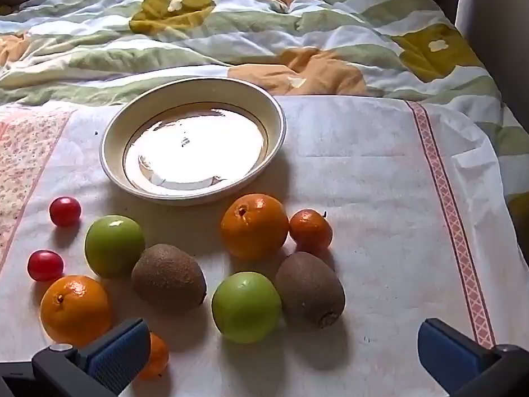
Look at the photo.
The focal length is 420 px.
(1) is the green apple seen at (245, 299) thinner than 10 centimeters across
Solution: Yes.
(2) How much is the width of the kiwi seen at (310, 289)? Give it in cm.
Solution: I'd say 4.7 centimeters.
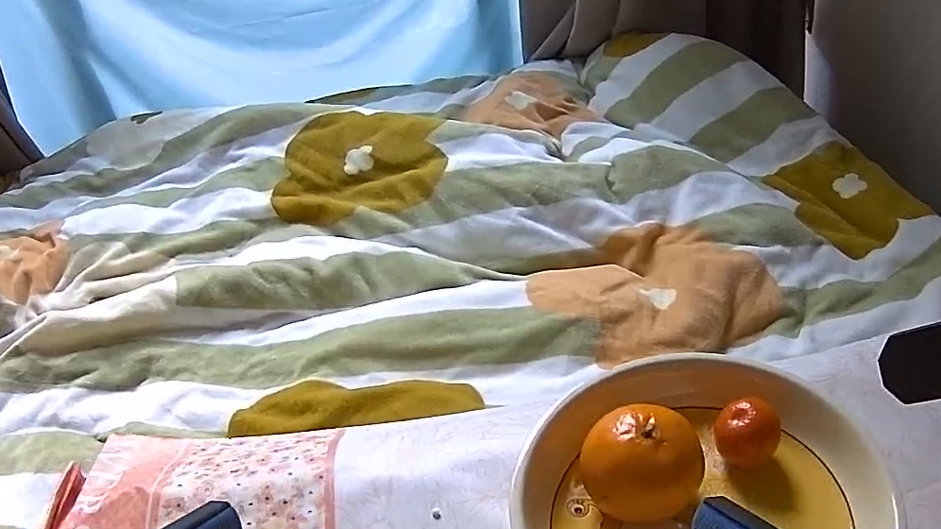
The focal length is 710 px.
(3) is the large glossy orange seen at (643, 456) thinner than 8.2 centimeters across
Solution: Yes.
